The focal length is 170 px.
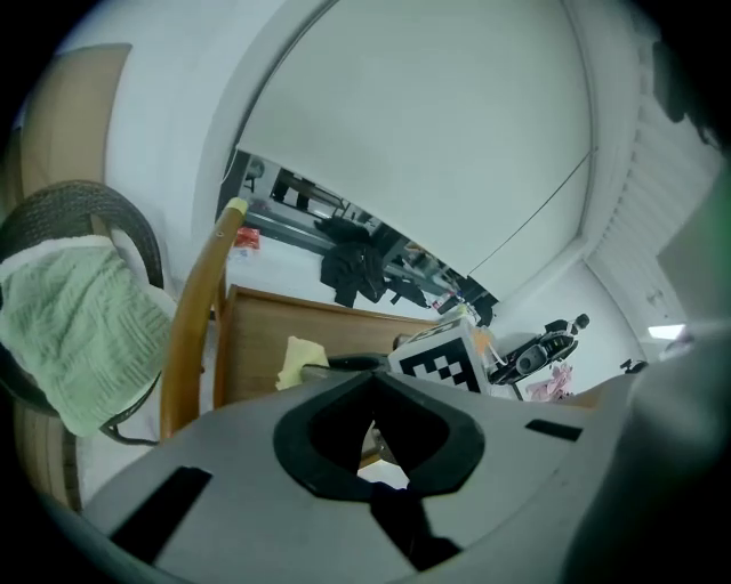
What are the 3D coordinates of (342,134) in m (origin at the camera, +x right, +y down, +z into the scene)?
(-0.095, -0.537, 0.470)

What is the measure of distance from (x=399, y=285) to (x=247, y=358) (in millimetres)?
1102

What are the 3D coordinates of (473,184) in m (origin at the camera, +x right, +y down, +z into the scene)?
(0.544, -0.555, 0.742)

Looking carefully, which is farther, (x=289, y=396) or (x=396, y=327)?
(x=396, y=327)

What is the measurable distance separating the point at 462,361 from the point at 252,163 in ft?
5.258

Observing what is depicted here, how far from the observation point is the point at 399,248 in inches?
40.20

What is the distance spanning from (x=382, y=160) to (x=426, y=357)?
2.351 feet

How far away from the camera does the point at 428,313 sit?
1.376 meters

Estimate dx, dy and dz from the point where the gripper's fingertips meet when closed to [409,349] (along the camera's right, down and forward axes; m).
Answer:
(0.023, -0.007, 0.017)

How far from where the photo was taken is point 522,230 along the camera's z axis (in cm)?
115.7

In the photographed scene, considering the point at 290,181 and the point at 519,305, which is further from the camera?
the point at 519,305

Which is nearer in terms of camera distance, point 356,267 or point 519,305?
point 356,267

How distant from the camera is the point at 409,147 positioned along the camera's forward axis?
55.5cm

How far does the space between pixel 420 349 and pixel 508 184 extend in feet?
4.058

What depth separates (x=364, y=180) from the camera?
24.65 inches

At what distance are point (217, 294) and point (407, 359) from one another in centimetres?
24.8

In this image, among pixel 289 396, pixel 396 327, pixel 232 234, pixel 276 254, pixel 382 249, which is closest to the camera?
pixel 289 396

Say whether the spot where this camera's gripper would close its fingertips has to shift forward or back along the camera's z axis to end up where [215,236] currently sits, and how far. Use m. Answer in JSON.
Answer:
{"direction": "forward", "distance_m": 0.026}

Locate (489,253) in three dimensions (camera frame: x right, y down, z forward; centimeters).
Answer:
(100.6, -30.2, 126.7)

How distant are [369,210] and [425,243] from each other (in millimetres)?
431

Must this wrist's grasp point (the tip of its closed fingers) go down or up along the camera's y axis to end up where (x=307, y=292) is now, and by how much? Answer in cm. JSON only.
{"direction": "up", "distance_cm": 4.0}

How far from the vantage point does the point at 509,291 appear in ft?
7.193

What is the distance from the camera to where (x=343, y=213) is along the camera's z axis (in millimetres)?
1584

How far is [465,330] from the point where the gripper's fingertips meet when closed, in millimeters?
68

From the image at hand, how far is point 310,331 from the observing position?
301mm

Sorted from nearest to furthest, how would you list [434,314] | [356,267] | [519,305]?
[356,267]
[434,314]
[519,305]

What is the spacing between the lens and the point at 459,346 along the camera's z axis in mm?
116
